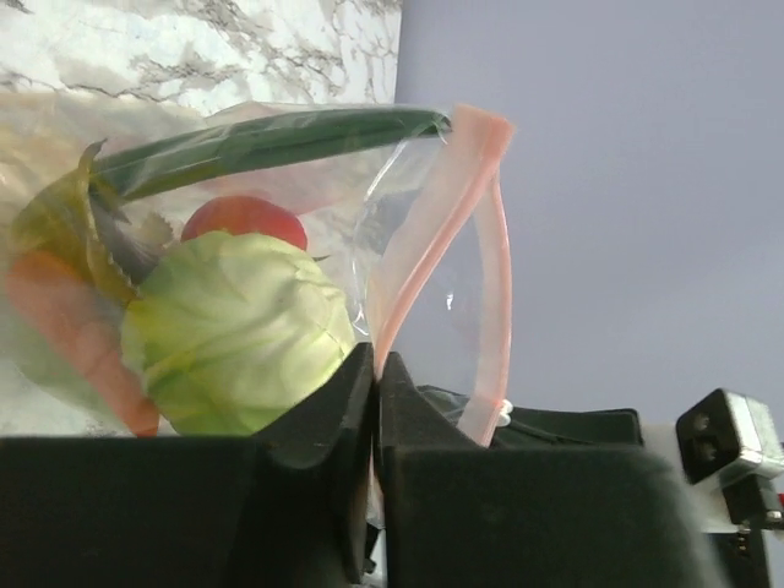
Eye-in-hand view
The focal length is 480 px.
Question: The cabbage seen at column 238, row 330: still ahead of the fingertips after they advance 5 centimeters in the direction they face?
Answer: No.

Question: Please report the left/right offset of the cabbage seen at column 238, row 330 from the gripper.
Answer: Should be 5.3 centimeters to the left.

